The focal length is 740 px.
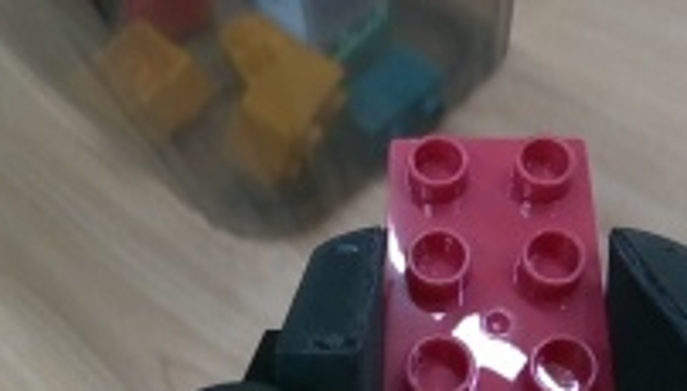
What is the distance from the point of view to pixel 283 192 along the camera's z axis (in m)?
0.21

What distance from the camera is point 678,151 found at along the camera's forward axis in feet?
0.74

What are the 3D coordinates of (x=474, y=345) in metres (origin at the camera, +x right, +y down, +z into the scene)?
(0.017, 0.020, 0.095)

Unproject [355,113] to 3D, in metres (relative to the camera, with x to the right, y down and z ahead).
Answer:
(0.004, -0.022, 0.208)

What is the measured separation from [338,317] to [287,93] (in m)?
0.11

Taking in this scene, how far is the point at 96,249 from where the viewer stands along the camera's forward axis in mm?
247

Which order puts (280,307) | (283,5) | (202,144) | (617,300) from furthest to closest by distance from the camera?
(280,307), (202,144), (283,5), (617,300)

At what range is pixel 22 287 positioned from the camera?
0.802 feet

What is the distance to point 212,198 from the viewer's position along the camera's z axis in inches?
8.30

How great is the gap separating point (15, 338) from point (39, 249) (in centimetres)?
3.1

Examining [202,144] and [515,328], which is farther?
[202,144]

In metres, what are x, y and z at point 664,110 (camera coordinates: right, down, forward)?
(0.106, -0.028, 0.235)

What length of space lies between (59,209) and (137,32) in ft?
0.44

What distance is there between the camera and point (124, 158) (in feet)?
0.88

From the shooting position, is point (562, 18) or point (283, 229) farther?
point (562, 18)

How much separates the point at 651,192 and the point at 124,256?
0.547ft

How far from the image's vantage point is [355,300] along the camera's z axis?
8.2 cm

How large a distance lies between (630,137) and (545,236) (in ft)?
0.48

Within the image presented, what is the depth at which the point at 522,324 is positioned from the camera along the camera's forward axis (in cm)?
9.6

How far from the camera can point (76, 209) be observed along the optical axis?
259mm

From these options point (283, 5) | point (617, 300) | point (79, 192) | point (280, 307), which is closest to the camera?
point (617, 300)

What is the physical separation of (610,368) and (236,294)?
151 millimetres
